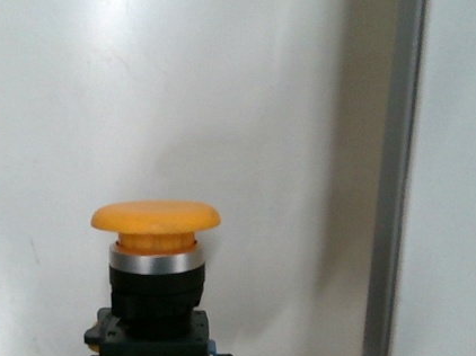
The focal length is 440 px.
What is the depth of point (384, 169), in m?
0.121
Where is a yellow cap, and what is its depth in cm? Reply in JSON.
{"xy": [152, 228], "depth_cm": 12.4}
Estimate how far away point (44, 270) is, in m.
0.183
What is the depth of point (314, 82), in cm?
17.4
